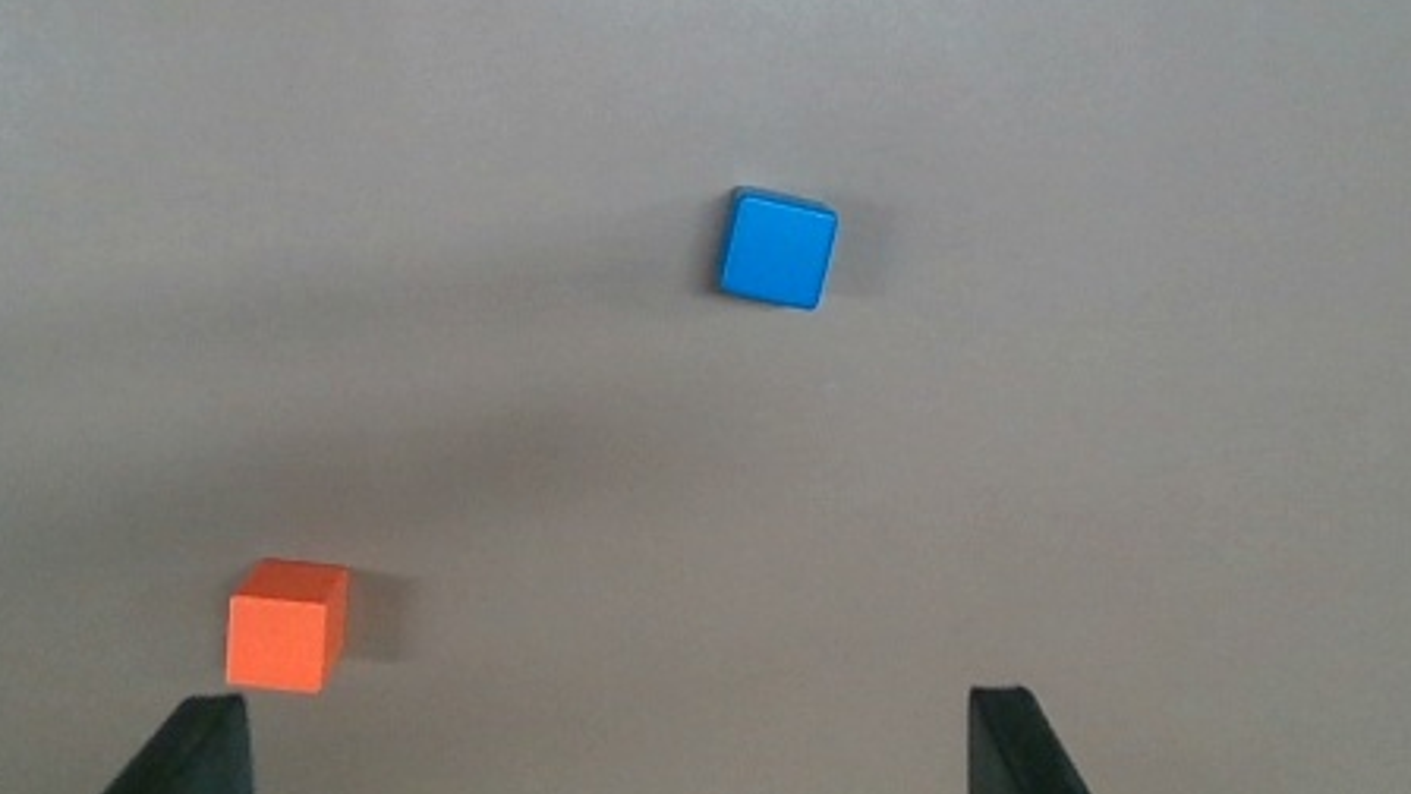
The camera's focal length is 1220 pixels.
Query: Is the blue block seen at 782,247's width under 4 in? Return a boolean.
Result: true
Query: Say the depth of the blue block seen at 782,247. Answer in a sentence.
Result: Its depth is about 24 in.
